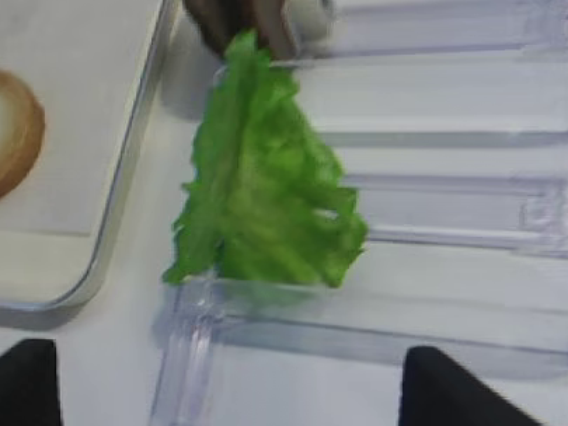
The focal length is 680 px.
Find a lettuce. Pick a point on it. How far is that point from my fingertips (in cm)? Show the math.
Where the fingertips would meet: at (237, 376), depth ~ 12.2 cm
Lettuce: at (268, 215), depth ~ 28.7 cm
Forward = object depth - fingertip depth = 28.7 - 12.2 = 16.5 cm
Right of the fingertips ~ 1.3 cm
Down from the fingertips ~ -3.4 cm
Total distance = sqrt(forward**2 + right**2 + down**2) = sqrt(16.5**2 + 1.3**2 + (-3.4)**2) = 16.9 cm
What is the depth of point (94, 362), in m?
0.349
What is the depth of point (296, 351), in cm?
31.8
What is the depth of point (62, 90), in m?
0.426
